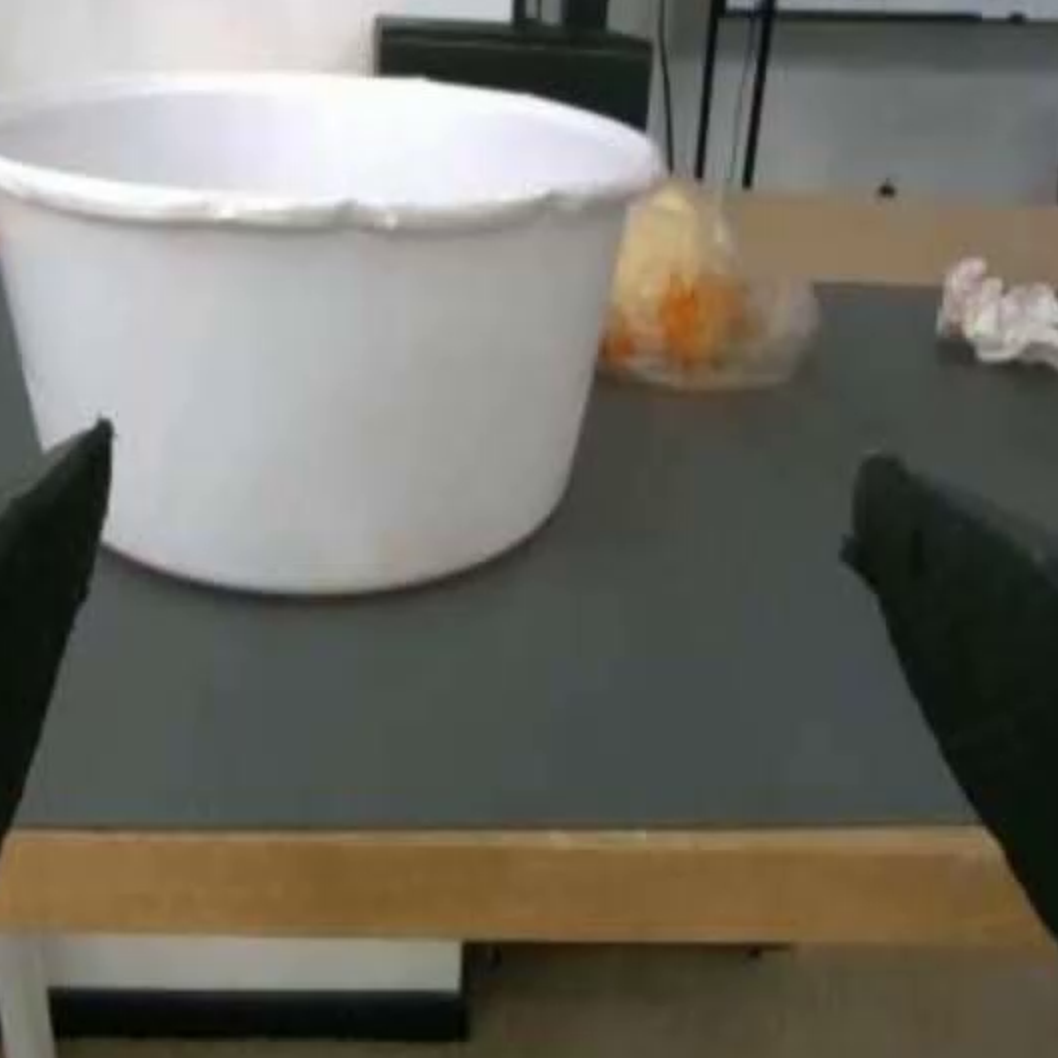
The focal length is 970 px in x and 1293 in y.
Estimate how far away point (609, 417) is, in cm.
40.3
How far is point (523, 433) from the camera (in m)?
0.288
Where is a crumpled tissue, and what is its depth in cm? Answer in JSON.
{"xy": [1023, 323], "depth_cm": 46.8}
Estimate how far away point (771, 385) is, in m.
0.440
